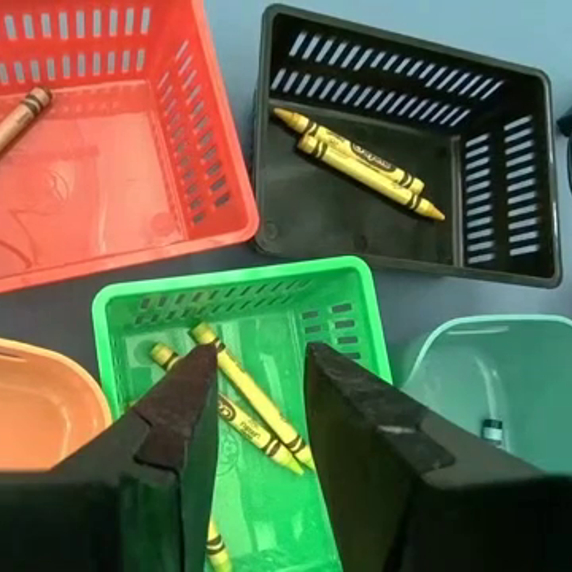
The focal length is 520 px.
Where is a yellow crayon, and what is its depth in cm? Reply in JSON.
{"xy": [309, 143], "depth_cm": 26.8}
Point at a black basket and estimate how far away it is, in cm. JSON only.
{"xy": [444, 108], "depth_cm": 27.9}
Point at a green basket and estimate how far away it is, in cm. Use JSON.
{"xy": [282, 307], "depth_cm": 25.4}
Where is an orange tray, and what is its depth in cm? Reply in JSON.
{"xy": [23, 405], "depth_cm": 22.0}
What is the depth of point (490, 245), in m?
0.273
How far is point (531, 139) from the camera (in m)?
0.261
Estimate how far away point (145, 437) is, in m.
0.065
